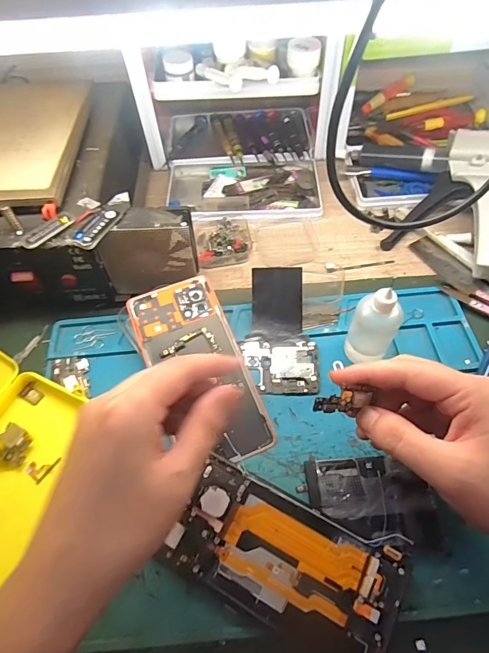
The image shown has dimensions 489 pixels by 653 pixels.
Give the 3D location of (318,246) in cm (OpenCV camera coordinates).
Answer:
(7.8, -8.5, 41.5)

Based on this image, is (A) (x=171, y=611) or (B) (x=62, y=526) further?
(A) (x=171, y=611)

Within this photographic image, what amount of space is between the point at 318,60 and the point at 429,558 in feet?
1.479

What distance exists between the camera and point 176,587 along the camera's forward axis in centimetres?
25.2

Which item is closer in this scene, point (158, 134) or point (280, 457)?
point (280, 457)

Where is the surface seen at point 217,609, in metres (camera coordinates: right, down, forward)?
(-0.017, 0.177, 0.245)

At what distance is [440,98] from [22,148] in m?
0.498

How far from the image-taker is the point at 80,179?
0.351m

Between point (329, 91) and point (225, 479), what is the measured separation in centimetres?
40.2

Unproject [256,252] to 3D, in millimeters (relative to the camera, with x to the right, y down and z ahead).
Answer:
(12, -78, 415)

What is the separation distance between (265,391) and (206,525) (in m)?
0.108

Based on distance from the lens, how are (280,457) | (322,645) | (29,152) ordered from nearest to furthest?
(322,645) < (280,457) < (29,152)

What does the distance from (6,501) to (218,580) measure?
16.5 cm

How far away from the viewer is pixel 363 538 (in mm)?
256

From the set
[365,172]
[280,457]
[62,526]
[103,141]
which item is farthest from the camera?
[365,172]

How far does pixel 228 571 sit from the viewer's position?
0.824 ft

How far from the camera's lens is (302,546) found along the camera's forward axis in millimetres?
257

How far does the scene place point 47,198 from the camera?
314 millimetres

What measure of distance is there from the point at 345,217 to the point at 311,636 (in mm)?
379

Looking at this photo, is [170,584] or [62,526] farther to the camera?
[170,584]

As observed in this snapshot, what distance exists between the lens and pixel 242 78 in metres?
0.387

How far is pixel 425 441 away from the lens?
0.210 metres

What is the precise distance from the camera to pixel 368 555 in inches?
9.81
